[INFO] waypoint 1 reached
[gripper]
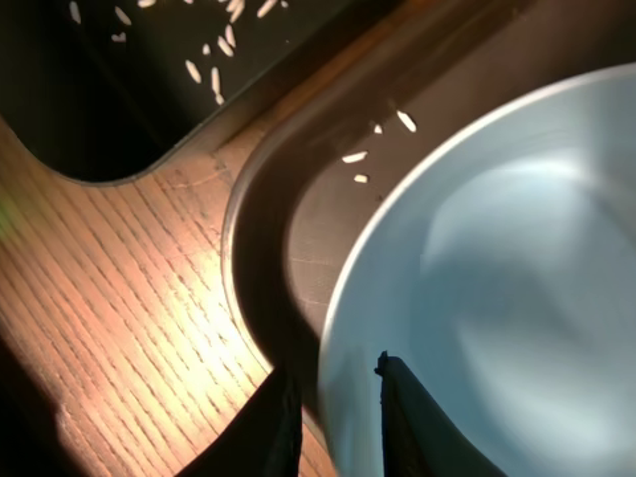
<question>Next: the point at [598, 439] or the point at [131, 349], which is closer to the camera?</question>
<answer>the point at [598, 439]</answer>
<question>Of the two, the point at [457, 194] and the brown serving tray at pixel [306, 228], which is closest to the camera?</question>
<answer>the point at [457, 194]</answer>
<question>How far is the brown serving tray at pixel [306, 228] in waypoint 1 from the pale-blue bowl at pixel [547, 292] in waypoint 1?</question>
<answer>approx. 7.1cm</answer>
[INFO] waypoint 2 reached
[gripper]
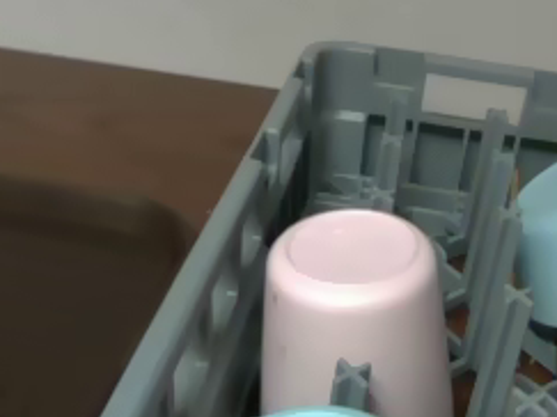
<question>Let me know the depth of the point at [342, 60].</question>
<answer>approx. 43.4cm</answer>
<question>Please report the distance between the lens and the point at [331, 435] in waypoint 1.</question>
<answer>approx. 9.1cm</answer>
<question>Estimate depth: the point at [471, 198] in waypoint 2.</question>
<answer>approx. 44.2cm</answer>
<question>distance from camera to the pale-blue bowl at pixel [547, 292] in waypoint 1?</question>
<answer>approx. 11.6cm</answer>
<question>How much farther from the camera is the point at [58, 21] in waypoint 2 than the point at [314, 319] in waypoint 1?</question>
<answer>50.8cm</answer>
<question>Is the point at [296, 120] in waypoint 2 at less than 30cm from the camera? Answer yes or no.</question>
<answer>no</answer>
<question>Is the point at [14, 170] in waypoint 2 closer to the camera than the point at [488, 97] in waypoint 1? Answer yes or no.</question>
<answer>no</answer>
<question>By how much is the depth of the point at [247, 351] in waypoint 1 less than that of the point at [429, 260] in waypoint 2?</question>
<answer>9.8cm</answer>
